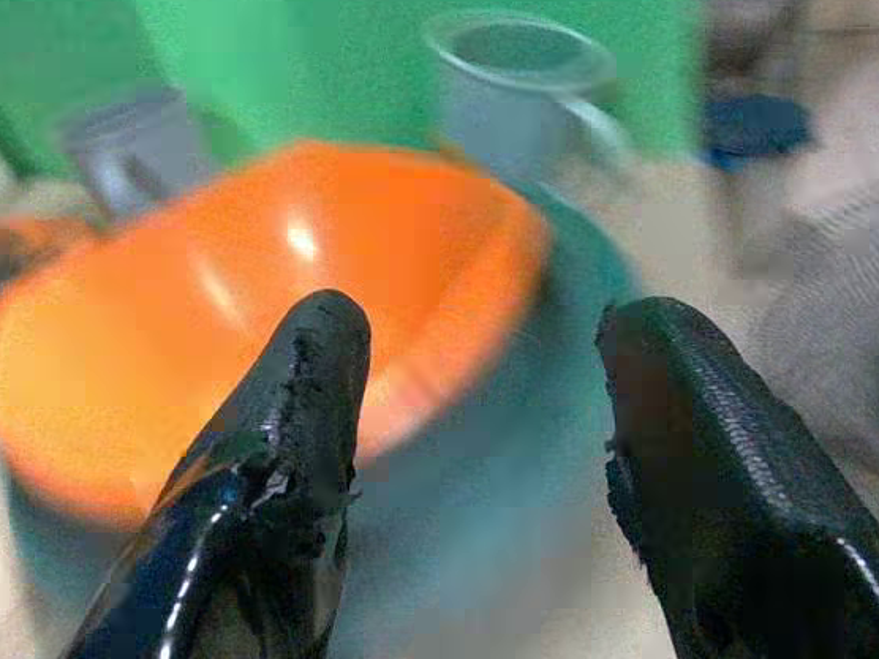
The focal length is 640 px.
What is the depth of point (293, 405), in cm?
6.9
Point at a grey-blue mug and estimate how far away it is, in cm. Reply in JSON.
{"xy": [527, 82], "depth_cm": 28.2}
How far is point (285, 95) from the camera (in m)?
0.414
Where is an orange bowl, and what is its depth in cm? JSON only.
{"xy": [267, 297], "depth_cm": 29.4}
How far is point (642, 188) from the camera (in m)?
0.349
